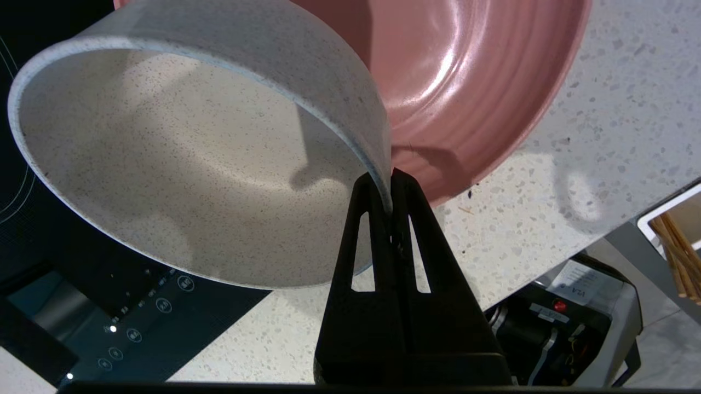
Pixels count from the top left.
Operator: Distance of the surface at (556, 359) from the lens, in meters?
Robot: around 0.957 meters
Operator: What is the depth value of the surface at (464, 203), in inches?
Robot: around 8.6 inches
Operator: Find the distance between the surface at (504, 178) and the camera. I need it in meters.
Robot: around 0.209 meters
